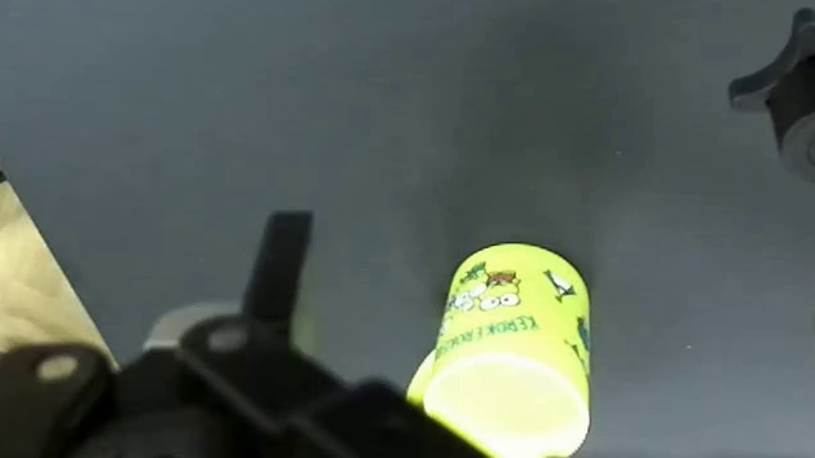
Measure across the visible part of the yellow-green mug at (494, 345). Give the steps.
Real span ≈ 8.6 cm
Edges: (442, 325), (587, 383)
Apparent span = √((587 - 442)² + (383 - 325)²) = 156 px
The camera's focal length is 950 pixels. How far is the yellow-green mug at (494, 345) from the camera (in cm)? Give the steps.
Distance = focal length · real span / apparent span = 950 · 8.6 / 156 = 52.4 cm
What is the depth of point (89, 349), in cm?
11.0
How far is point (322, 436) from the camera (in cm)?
9.0
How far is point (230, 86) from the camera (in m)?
0.555
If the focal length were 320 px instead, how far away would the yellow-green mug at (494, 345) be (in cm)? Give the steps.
Distance = focal length · real span / apparent span = 320 · 8.6 / 156 = 17.6 cm
